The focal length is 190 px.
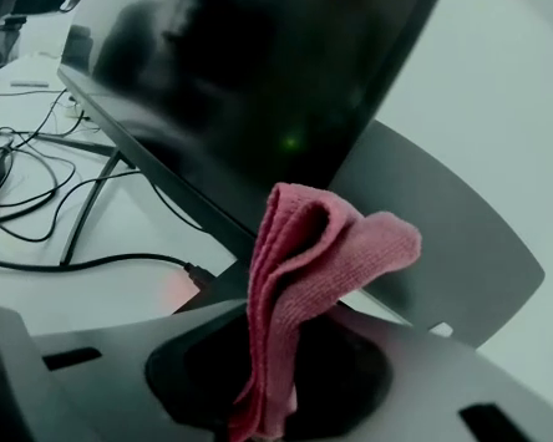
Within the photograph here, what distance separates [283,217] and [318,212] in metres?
0.015

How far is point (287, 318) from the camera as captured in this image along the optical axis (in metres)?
0.075

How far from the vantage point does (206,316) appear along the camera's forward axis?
0.248 ft

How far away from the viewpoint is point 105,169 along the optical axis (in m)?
0.204

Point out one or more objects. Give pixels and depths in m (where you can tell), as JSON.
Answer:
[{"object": "folded pink cloth", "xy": [304, 269], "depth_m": 0.077}, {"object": "dark curved monitor", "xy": [279, 57]}]

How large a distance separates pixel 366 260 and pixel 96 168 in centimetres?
38.1

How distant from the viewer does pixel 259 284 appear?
7.9cm

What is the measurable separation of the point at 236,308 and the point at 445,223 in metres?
0.282

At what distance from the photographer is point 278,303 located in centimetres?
7.7

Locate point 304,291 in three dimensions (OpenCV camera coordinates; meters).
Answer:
(0.011, 0.028, 0.073)

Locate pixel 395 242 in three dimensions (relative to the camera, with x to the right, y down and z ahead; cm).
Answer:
(4.4, 0.8, 6.4)

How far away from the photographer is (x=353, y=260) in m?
0.068

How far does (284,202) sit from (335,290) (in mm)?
42

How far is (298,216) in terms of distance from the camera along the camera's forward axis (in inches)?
3.05

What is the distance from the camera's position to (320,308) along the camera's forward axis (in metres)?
0.073
